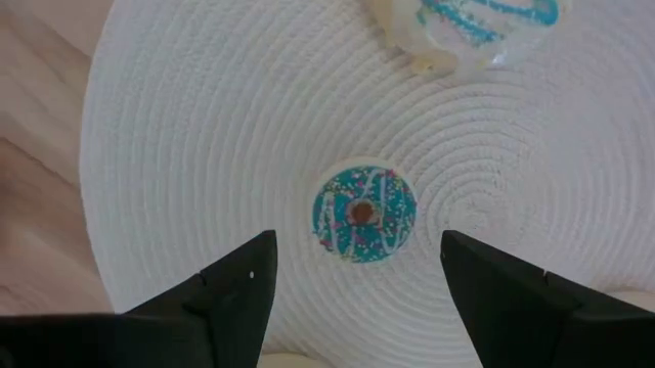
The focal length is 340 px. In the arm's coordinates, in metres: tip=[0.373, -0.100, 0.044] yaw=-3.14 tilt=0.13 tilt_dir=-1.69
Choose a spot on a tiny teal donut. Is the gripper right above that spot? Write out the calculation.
Tiny teal donut: at (362, 214)
Where the gripper would land: (350, 202)
Error right in the picture ≈ 0.006 m
Error up in the picture ≈ -0.006 m
Picture right, in the arm's axes = (cos(yaw), sin(yaw)) = (cos(-3.14), sin(-3.14)) = (-1.000, -0.002)
Picture up, in the arm's axes = (-sin(yaw), cos(yaw)) = (0.002, -1.000)
Move = error right × picture right + error up × picture up = 0.006 × (-1.000, -0.002) + (-0.006) × (0.002, -1.000) = (-0.006, 0.006) m
New position = tip + move = (0.373, -0.100) + (-0.006, 0.006) = (0.367, -0.094) m
Length of the move = √((-0.006)² + 0.006²) = 0.008 m
Lined up (within 0.02 m)? 0.008 < 0.02, so yes
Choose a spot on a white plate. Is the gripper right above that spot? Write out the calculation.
White plate: at (184, 153)
Where the gripper would land: (350, 202)
Error right in the picture ≈ -0.076 m
Error up in the picture ≈ 0.023 m
Picture right, in the arm's axes = (cos(yaw), sin(yaw)) = (cos(-3.14), sin(-3.14)) = (-1.000, -0.002)
Picture up, in the arm's axes = (-sin(yaw), cos(yaw)) = (0.002, -1.000)
Move = error right × picture right + error up × picture up = -0.076 × (-1.000, -0.002) + 0.023 × (0.002, -1.000) = (0.076, -0.023) m
New position = tip + move = (0.373, -0.100) + (0.076, -0.023) = (0.449, -0.123) m
Length of the move = √(0.076² + (-0.023)²) = 0.079 m
Lined up (within 0.02 m)? 0.079 ≥ 0.02, so no
